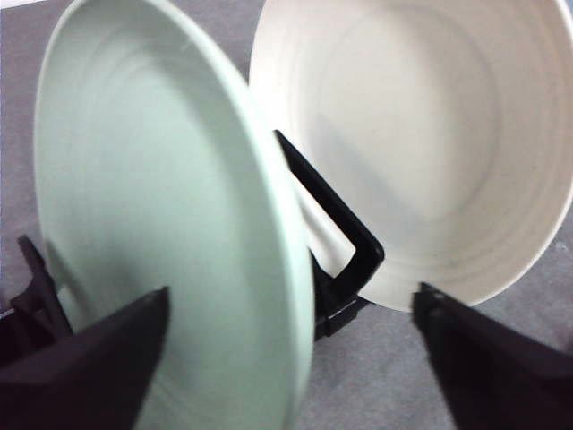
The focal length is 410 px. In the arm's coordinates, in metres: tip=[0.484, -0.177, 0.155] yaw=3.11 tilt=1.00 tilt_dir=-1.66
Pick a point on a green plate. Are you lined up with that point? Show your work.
Green plate: at (161, 215)
Where the gripper would land if it went straight down: (292, 297)
Offset right in the picture: about -0.055 m
Offset up in the picture: about 0.049 m
Picture right, in the arm's axes = (cos(yaw), sin(yaw)) = (cos(3.11), sin(3.11)) = (-1.000, 0.032)
Picture up, in the arm's axes = (-sin(yaw), cos(yaw)) = (-0.032, -1.000)
Move = offset right * picture right + offset up * picture up = -0.055 * (-1.000, 0.032) + 0.049 * (-0.032, -1.000) = (0.053, -0.051) m
New position = tip + move = (0.484, -0.177) + (0.053, -0.051) = (0.537, -0.228) m
Distance to move = sqrt(0.053^2 + (-0.051)^2) = 0.074 m
Lined up (within 0.02 m)? 0.074 >= 0.02, so no
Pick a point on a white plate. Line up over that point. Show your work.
White plate: at (420, 152)
Where the gripper would land if it went straight down: (292, 297)
Offset right in the picture: about 0.072 m
Offset up in the picture: about 0.099 m
Picture right, in the arm's axes = (cos(yaw), sin(yaw)) = (cos(3.11), sin(3.11)) = (-1.000, 0.032)
Picture up, in the arm's axes = (-sin(yaw), cos(yaw)) = (-0.032, -1.000)
Move = offset right * picture right + offset up * picture up = 0.072 * (-1.000, 0.032) + 0.099 * (-0.032, -1.000) = (-0.075, -0.097) m
New position = tip + move = (0.484, -0.177) + (-0.075, -0.097) = (0.409, -0.274) m
Distance to move = sqrt((-0.075)^2 + (-0.097)^2) = 0.123 m
Already lined up (within 0.02 m)? 0.123 >= 0.02, so no
